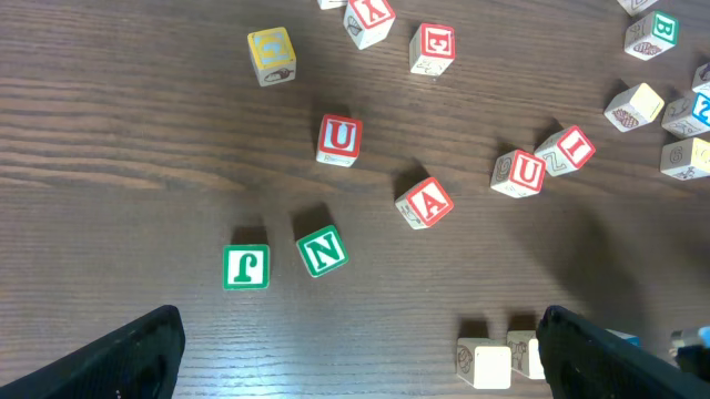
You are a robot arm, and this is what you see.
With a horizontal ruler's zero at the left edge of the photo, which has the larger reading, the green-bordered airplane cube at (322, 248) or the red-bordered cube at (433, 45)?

the red-bordered cube

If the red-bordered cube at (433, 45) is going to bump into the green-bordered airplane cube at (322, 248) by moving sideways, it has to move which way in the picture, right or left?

left

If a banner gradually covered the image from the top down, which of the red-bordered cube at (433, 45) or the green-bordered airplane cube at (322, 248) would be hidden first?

the red-bordered cube

